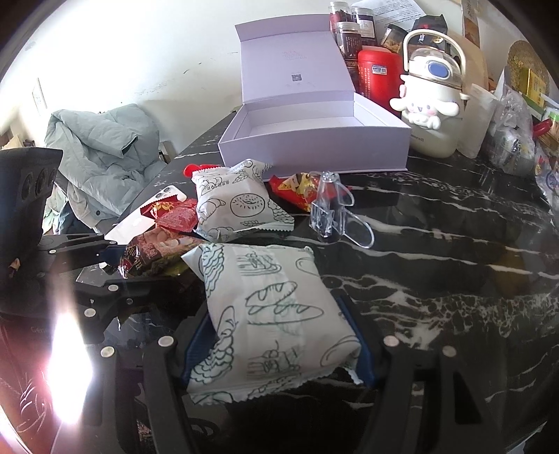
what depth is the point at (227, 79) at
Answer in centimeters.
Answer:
56.4cm
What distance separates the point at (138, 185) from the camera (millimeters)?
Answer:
670mm
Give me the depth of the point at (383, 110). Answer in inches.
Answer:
9.5in
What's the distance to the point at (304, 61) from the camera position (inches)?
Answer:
13.0in
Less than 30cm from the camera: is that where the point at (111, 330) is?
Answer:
Yep
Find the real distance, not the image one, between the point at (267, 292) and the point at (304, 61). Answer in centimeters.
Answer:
47.4cm
